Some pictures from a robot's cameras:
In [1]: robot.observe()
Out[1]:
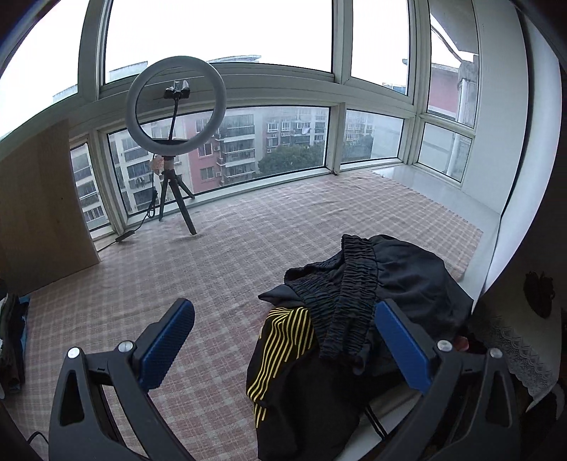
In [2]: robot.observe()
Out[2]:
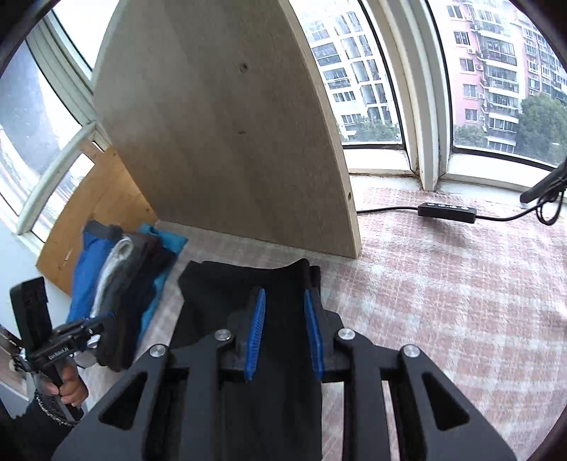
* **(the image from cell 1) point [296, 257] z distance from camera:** 50.0 cm
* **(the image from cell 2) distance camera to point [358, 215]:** 25.6 cm
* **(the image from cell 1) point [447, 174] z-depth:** 108.5 cm
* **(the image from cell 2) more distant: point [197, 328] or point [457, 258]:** point [197, 328]
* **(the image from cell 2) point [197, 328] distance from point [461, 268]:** 31.7 cm
